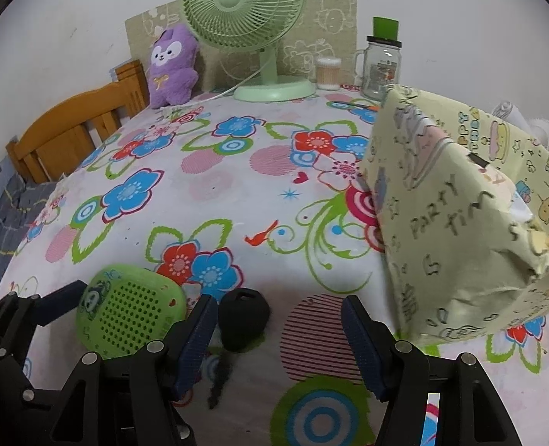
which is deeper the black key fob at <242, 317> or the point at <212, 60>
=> The point at <212, 60>
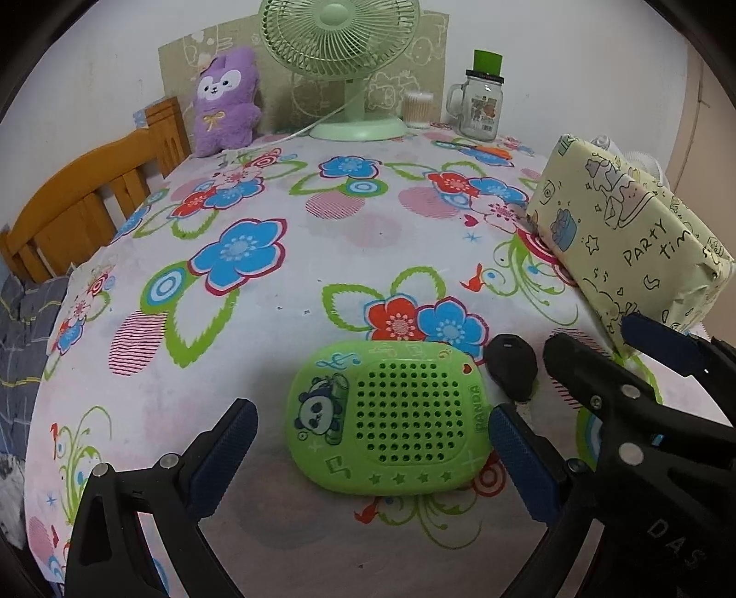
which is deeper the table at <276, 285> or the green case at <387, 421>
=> The table
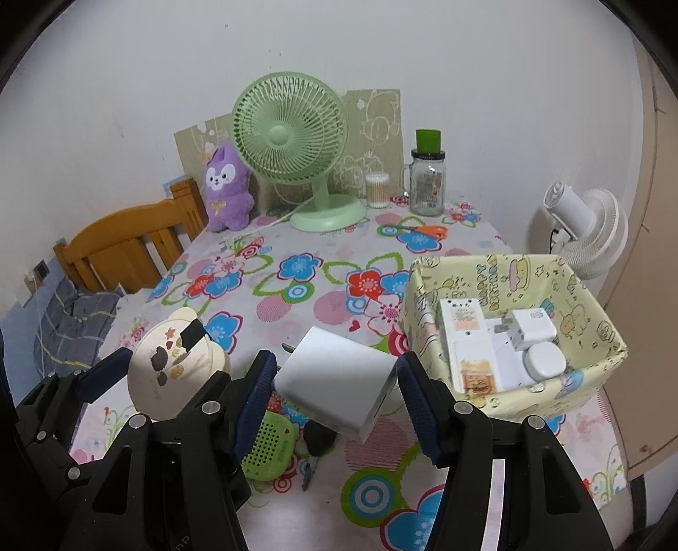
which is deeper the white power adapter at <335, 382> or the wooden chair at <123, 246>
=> The wooden chair
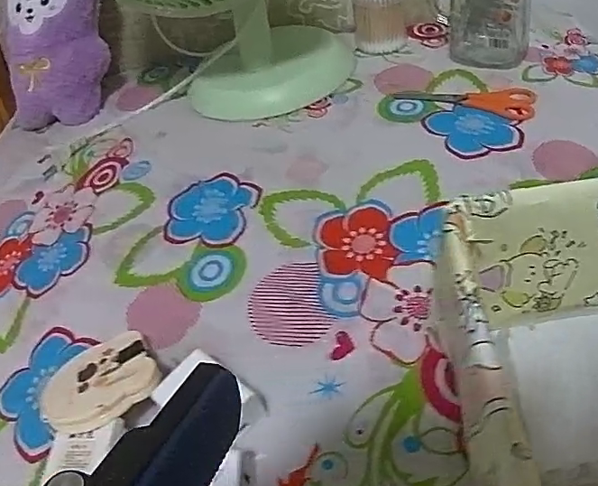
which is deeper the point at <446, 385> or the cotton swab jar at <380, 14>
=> The cotton swab jar at <380, 14>
